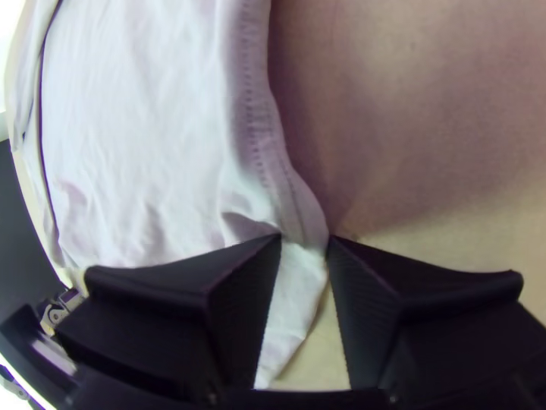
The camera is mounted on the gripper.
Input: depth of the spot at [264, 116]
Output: 3.9 in
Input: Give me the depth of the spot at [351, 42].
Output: 3.1 in
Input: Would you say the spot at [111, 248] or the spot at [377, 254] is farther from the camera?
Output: the spot at [111, 248]
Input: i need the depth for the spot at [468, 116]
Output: 2.8 in
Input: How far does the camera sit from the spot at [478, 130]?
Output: 2.8 in
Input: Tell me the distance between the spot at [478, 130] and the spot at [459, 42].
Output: 1.3 in
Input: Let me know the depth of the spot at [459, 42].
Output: 2.4 in
